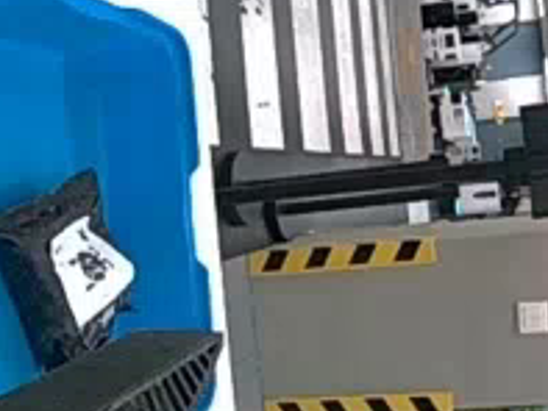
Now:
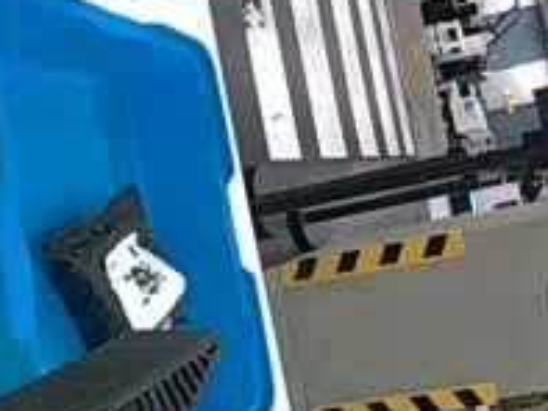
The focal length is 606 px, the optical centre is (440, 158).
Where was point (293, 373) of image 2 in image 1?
[245, 363]
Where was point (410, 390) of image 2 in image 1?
[367, 391]
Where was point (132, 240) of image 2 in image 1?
[83, 224]
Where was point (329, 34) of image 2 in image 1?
[325, 28]
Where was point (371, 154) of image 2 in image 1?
[355, 151]
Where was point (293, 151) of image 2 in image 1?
[276, 140]
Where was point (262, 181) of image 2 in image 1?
[241, 168]
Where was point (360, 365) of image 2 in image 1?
[319, 362]
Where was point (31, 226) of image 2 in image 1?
out of view
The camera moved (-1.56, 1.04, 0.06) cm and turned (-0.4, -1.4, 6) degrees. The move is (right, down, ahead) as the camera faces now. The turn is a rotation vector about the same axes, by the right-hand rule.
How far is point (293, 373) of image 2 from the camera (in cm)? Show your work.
In image 1: (245, 363)
Lens distortion: small
Corrected for the turn = (245, 363) rotated by (0.4, 1.4, -6) degrees = (284, 375)
Shift in x = 284 - 293 = -9 px, too small to triangulate
Estimated depth ≈ 249.2 cm
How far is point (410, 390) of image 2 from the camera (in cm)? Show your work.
In image 1: (367, 391)
Lens distortion: small
Corrected for the turn = (367, 391) rotated by (0.4, 1.4, -6) degrees = (407, 391)
Shift in x = 407 - 410 = -3 px, too small to triangulate
Estimated depth ≈ 250.0 cm
